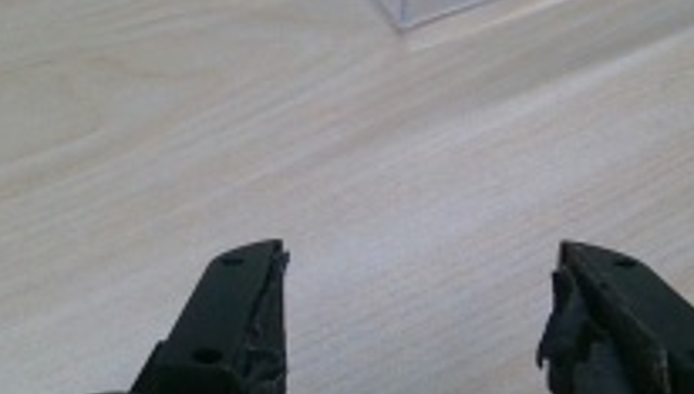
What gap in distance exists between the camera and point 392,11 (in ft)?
0.68

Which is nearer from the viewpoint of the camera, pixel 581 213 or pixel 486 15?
pixel 581 213

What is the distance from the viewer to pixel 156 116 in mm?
185

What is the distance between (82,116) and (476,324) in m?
0.11

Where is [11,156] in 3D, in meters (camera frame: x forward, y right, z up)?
(0.177, -0.080, 0.009)

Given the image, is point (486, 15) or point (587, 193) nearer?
point (587, 193)

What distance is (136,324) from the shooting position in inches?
5.91

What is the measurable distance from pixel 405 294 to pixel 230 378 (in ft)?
0.28

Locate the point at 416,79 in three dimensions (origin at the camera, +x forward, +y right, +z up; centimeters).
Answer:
(19.4, 1.8, 3.0)

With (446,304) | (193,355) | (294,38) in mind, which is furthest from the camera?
(294,38)

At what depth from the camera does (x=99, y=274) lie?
0.16m

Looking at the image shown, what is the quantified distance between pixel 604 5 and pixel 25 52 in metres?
0.16

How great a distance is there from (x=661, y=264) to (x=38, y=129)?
0.15 meters

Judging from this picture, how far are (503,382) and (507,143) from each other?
64 millimetres

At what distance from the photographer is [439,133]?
18.3 cm

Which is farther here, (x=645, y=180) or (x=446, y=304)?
(x=645, y=180)

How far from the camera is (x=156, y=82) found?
0.19 m

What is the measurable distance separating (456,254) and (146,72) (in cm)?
9.4

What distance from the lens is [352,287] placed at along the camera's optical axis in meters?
0.16

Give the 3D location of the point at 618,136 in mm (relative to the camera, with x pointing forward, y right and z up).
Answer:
(183, 68, 15)

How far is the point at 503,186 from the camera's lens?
0.569 ft

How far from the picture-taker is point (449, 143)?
0.18m

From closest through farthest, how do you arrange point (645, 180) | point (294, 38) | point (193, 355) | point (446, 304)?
point (193, 355), point (446, 304), point (645, 180), point (294, 38)
